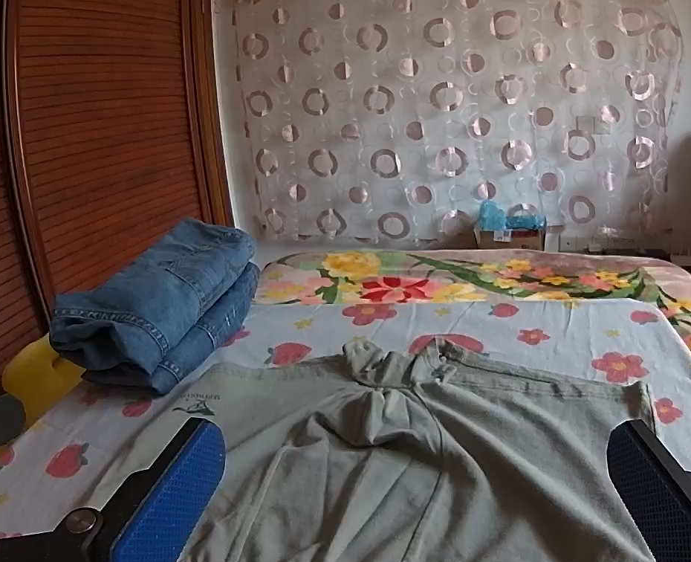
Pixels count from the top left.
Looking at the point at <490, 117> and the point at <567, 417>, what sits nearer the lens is the point at <567, 417>.
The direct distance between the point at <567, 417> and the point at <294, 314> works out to 33.3 cm.
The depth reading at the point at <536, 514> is 21.1 cm.
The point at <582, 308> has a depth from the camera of 44.7 cm.
